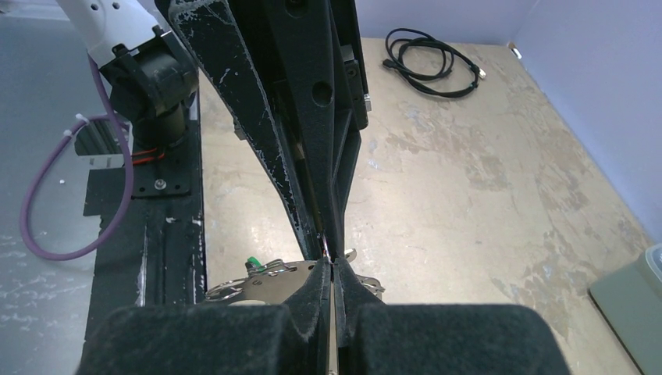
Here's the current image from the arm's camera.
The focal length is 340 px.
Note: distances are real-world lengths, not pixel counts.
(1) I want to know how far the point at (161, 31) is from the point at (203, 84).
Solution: roughly 193 millimetres
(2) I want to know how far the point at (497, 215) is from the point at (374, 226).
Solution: roughly 206 millimetres
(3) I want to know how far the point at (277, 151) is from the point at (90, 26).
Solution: roughly 308 millimetres
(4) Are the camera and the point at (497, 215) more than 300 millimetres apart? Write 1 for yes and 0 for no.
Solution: 1
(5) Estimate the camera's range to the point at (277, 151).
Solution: Around 141 millimetres.
